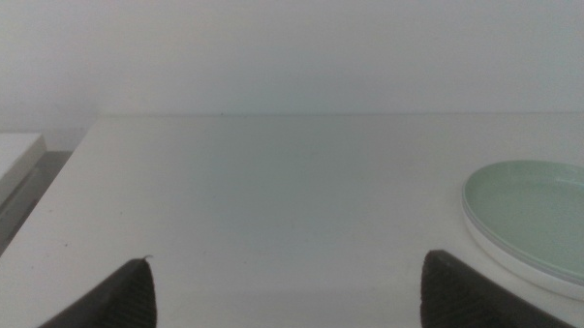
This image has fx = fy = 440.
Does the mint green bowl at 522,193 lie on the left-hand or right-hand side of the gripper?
Going by the photo, right.
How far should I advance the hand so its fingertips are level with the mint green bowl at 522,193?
Roughly 0.302 metres.
